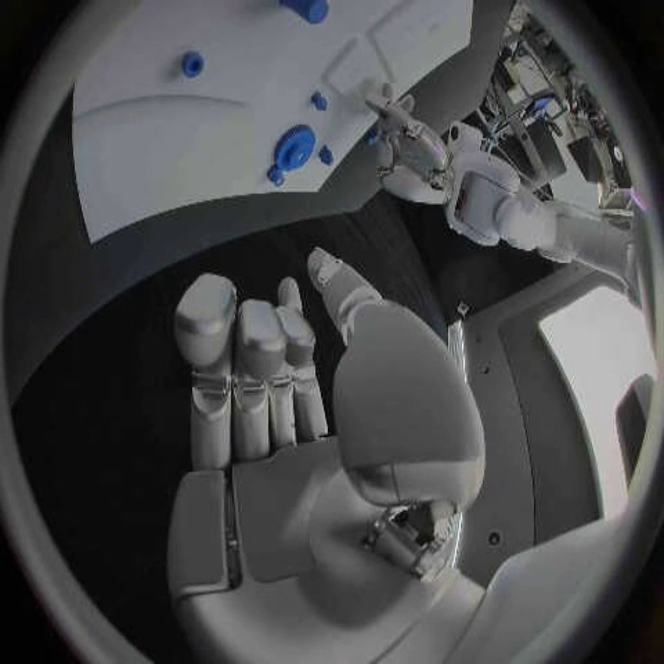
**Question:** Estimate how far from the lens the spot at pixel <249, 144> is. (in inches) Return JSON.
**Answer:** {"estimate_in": 6.1}

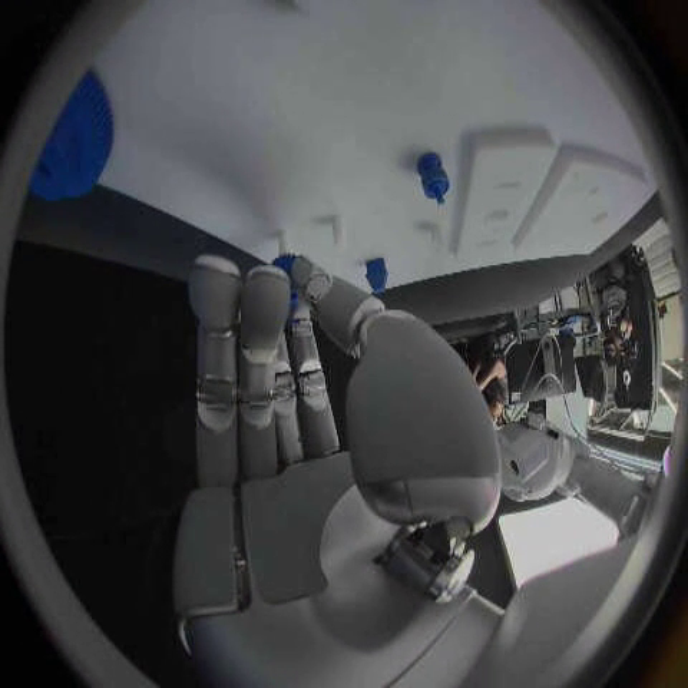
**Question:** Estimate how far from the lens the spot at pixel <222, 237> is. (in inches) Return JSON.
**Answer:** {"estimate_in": 4.6}

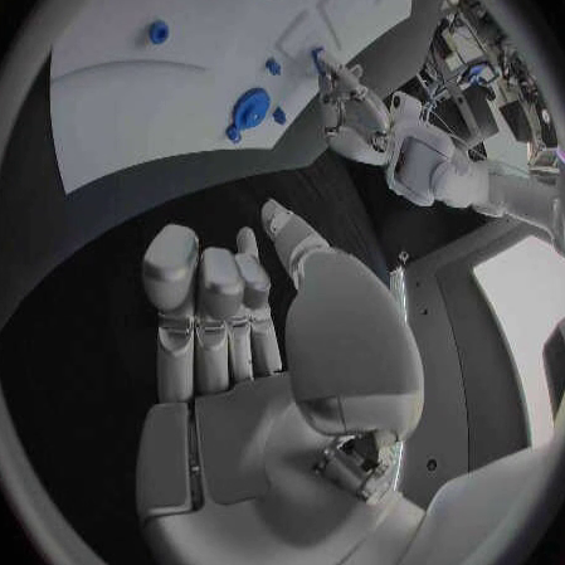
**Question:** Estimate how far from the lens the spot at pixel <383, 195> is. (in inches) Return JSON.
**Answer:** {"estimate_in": 84.4}

